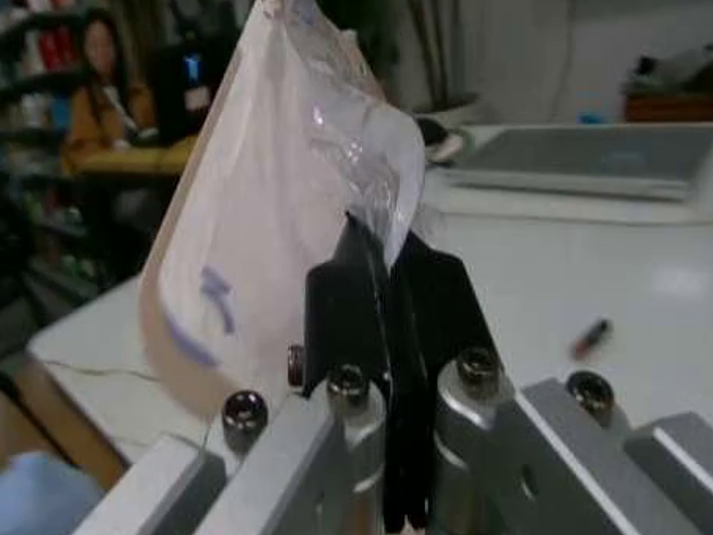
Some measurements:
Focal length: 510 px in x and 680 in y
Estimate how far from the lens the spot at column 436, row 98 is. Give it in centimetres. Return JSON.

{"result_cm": 264.8}

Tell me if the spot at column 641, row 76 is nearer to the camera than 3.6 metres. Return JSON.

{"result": true}

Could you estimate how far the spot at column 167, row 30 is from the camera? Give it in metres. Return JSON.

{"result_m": 3.647}

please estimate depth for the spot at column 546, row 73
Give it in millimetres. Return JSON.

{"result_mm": 2502}

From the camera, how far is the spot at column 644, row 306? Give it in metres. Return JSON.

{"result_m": 0.437}

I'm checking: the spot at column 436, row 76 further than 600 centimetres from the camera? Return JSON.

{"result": false}

